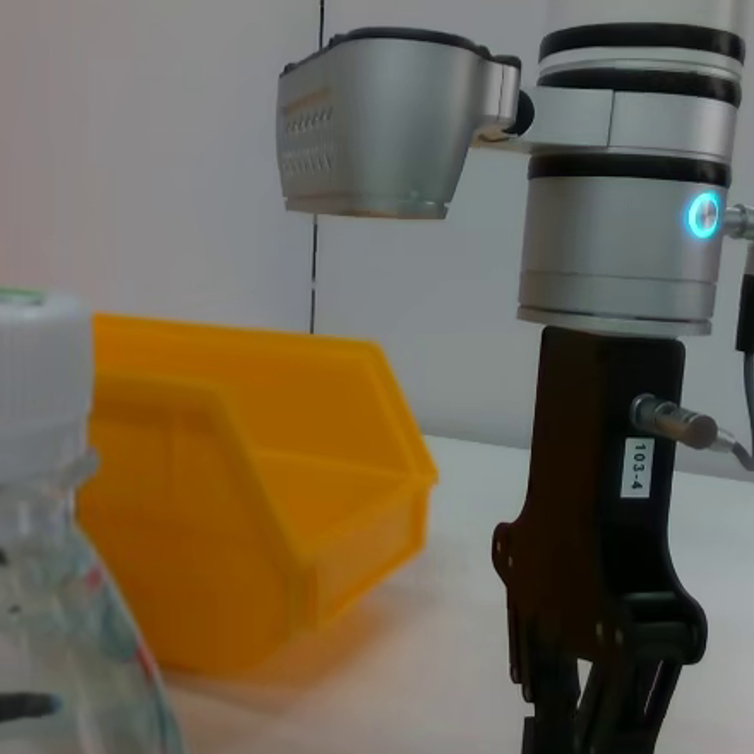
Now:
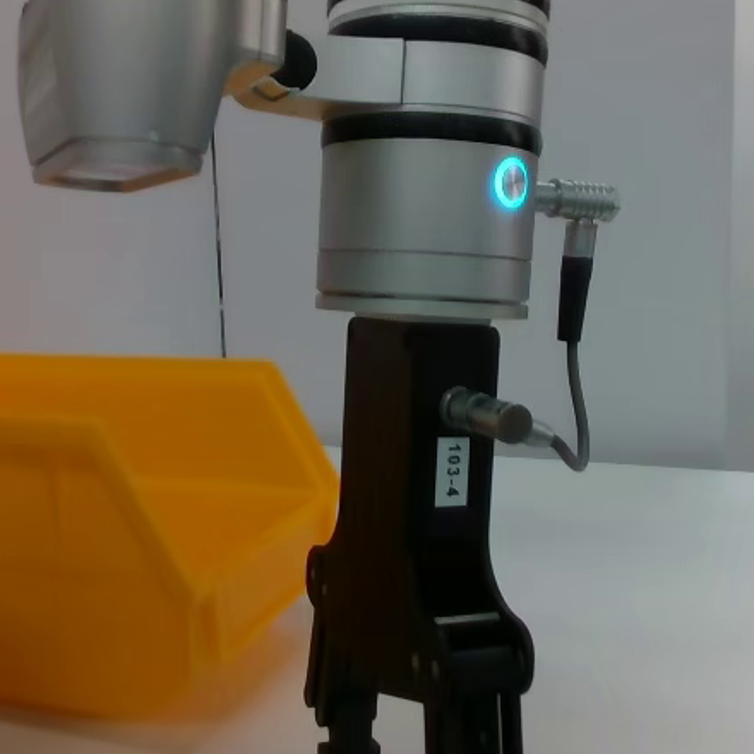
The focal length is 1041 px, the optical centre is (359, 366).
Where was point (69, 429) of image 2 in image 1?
[190, 391]
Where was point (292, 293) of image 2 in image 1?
[385, 278]
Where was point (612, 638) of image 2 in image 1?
hidden
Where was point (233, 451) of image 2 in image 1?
[332, 427]
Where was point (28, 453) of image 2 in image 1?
[148, 411]
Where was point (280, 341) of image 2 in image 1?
[369, 324]
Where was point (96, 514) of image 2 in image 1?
[209, 476]
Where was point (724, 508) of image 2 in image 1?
out of view
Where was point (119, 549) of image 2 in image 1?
[227, 511]
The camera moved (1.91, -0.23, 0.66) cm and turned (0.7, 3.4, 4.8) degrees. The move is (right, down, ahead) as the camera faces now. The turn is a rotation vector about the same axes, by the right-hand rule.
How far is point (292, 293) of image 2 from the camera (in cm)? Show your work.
In image 1: (385, 278)
Lens distortion: small
Without the rotation = (385, 278) rotated by (-0.7, -3.4, -4.8) degrees = (316, 291)
Disparity in x = 316 - 292 = 24 px
Pixels from centre = 316 - 359 = -43 px
Depth = (focal length · move right - pixels from centre · move ahead) / disparity = (1041 · 1.91 - (-43) · 0.66) / 24 = (1988.31 - (-28.38)) / 24 = 2016.69 / 24 = 84.0 cm
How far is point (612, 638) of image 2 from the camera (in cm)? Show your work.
In image 1: hidden, so can't triangulate
Estimated depth ≈ 46.6 cm
